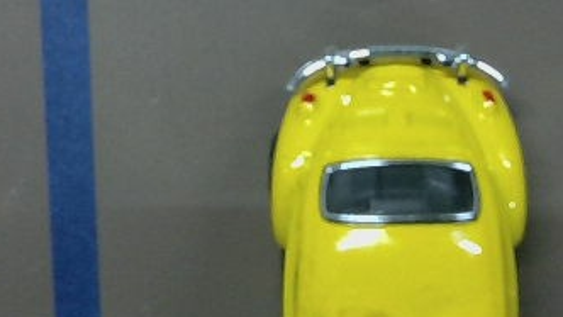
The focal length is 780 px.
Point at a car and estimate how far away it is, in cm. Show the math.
Location: (395, 163)
Opposite edges: (283, 267), (515, 273)
Span in pixels = √((515 - 283)² + (273 - 267)²) = 232 px
Actual span ≈ 4.1 cm
Depth = focal length × actual span / span in pixels = 780 × 4.1 / 232 = 13.8 cm
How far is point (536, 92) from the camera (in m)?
0.159
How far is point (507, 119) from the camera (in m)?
0.148
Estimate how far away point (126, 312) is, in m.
0.167
